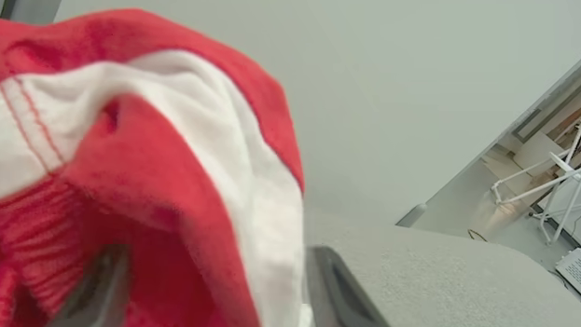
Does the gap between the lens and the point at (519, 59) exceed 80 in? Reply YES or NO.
NO
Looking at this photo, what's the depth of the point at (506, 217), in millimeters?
3004 mm
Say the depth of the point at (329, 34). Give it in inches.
25.7 in
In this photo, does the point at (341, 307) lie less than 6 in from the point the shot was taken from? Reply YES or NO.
YES
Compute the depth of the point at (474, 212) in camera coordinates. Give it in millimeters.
2653 mm
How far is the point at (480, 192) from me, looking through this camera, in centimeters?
313.1 cm
